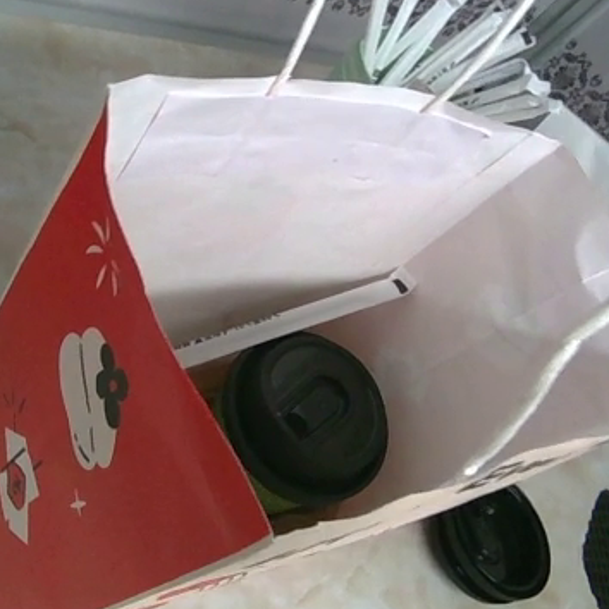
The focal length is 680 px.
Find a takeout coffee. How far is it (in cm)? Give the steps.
Location: (301, 418)
Endpoints: (267, 342), (345, 497)
Span in pixels = sqrt((345 - 267)^2 + (497 - 342)^2) = 174 px
Actual span: about 8.2 cm
Depth = focal length * actual span / span in pixels = 680 * 8.2 / 174 = 32.0 cm
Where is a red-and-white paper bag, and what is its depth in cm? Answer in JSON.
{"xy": [73, 422], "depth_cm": 20.2}
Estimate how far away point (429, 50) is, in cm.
50.8
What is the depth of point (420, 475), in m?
0.346
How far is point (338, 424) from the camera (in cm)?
32.7
